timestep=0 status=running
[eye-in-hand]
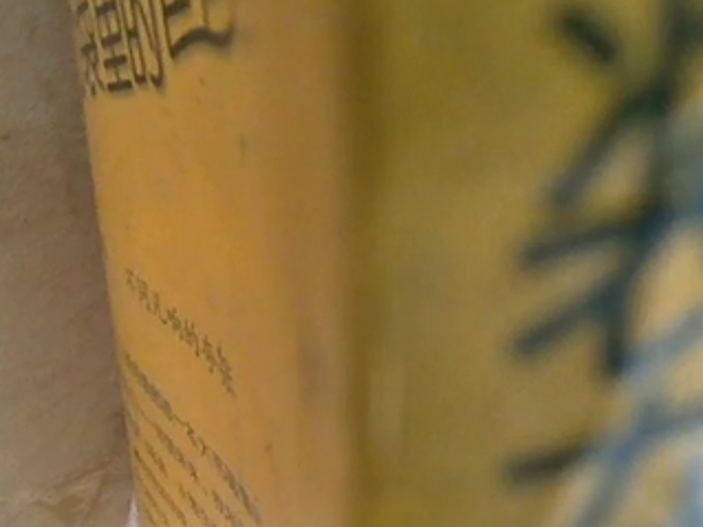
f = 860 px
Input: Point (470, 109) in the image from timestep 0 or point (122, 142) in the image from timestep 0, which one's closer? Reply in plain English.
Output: Should be point (470, 109) in the image from timestep 0.
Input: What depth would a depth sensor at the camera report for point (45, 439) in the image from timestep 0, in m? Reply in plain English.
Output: Estimated at 0.144 m.
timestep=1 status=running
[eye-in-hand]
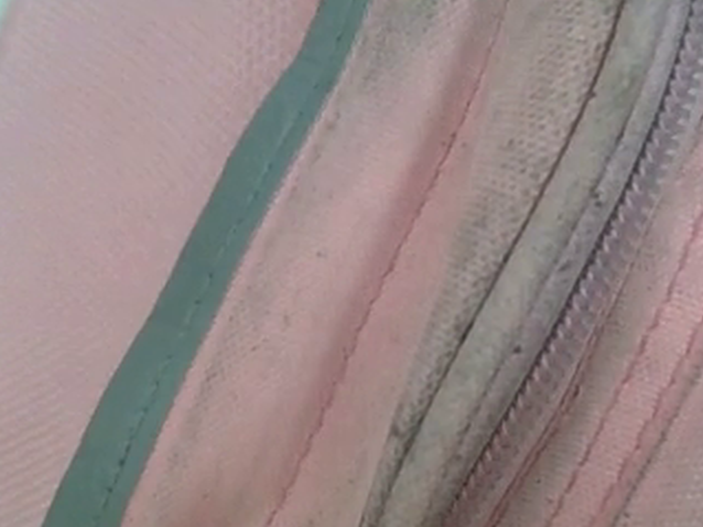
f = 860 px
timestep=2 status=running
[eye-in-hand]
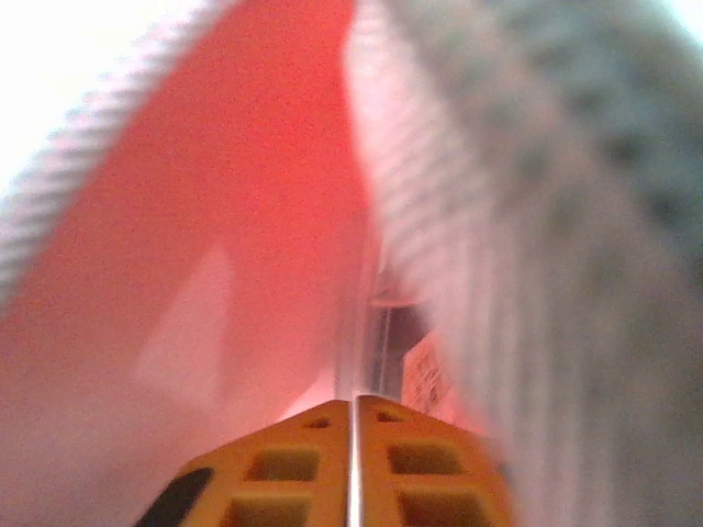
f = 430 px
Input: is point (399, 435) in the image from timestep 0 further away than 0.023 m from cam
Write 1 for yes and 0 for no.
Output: 1
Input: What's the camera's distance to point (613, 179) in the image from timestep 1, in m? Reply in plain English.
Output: Point (613, 179) in the image from timestep 1 sits about 0.092 m away.
